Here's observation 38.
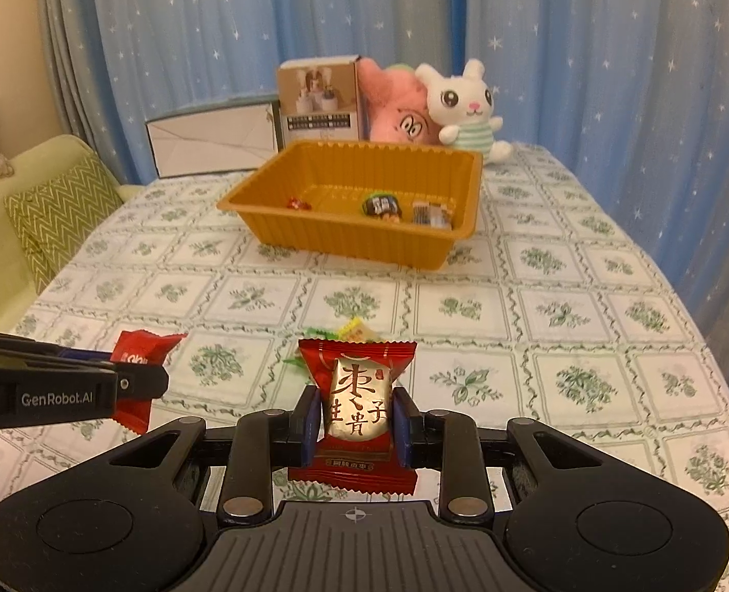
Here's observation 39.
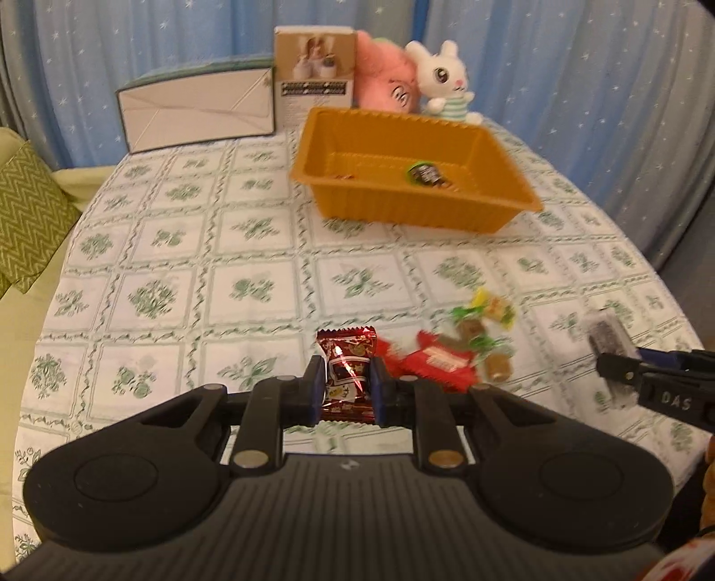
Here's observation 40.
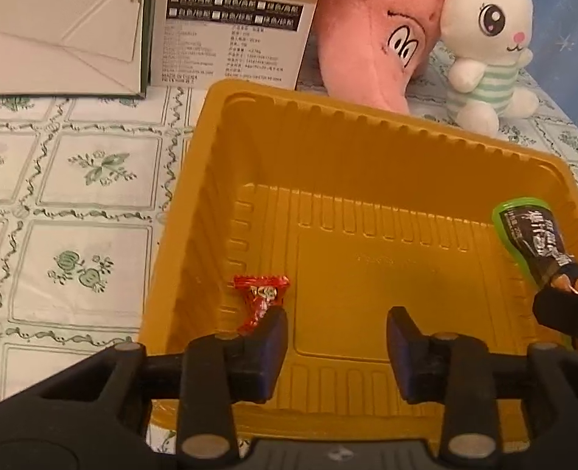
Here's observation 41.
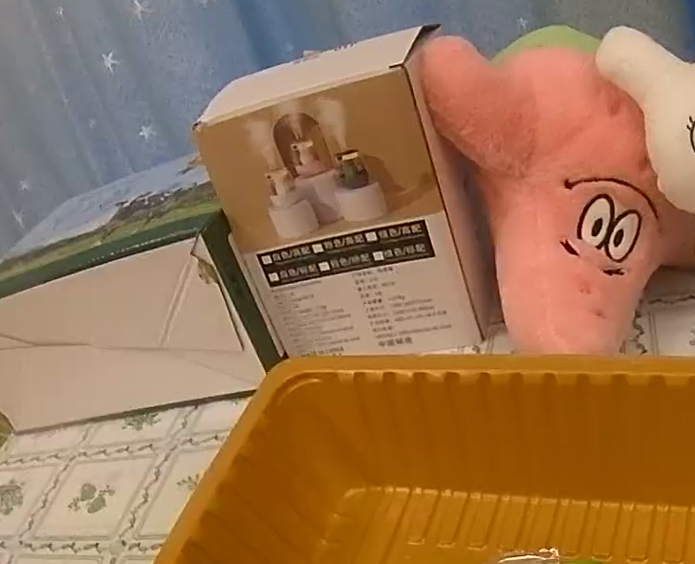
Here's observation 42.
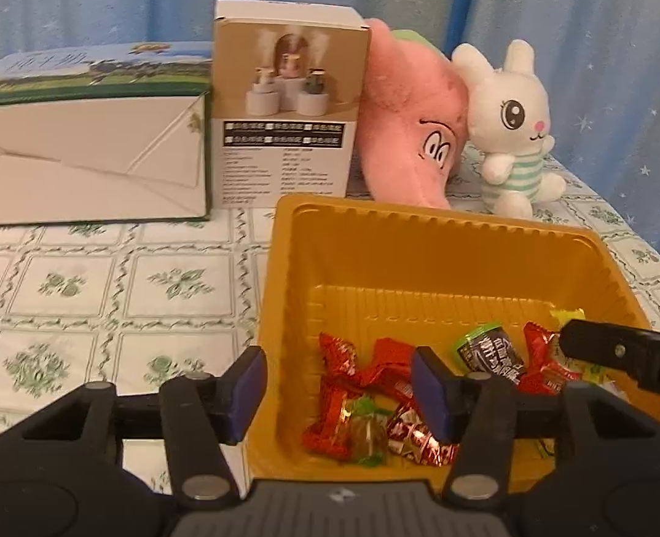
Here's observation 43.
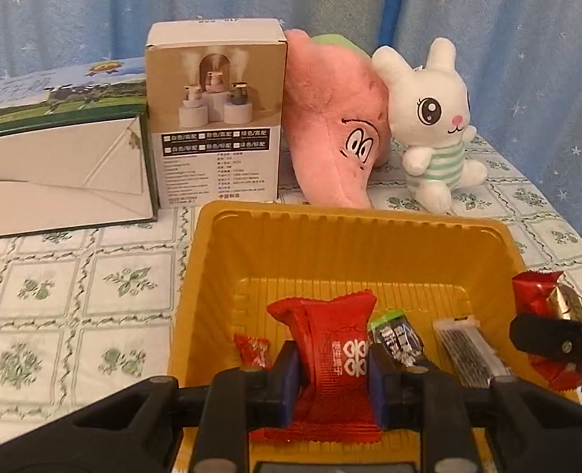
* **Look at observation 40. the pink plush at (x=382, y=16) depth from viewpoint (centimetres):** 35
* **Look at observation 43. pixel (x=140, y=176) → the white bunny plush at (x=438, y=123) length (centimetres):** 31
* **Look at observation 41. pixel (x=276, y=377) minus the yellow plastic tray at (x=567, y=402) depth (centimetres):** 7
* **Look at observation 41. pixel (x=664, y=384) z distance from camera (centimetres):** 25
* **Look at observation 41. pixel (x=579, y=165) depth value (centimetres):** 37
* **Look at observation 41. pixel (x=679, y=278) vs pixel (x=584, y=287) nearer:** pixel (x=584, y=287)
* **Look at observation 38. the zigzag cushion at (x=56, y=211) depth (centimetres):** 91
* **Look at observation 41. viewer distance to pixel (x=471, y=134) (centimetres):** 38
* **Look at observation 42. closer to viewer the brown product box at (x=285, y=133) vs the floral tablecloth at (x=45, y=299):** floral tablecloth
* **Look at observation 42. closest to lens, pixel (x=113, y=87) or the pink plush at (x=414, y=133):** pixel (x=113, y=87)
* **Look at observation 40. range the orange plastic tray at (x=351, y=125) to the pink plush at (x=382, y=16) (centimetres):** 14
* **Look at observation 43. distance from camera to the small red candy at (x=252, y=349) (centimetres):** 29
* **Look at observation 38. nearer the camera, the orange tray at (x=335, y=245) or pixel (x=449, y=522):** pixel (x=449, y=522)
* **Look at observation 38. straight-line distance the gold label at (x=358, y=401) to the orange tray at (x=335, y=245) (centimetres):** 28
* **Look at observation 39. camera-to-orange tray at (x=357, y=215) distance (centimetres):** 35
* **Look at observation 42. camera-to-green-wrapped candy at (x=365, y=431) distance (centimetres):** 24
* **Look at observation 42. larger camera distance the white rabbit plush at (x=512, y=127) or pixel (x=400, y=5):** pixel (x=400, y=5)
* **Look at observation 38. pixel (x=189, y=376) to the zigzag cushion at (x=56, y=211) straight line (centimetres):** 110
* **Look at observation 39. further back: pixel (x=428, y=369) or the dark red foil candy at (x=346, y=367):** pixel (x=428, y=369)
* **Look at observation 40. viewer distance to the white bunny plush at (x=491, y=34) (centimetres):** 34
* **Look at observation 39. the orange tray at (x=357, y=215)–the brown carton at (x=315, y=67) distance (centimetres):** 30
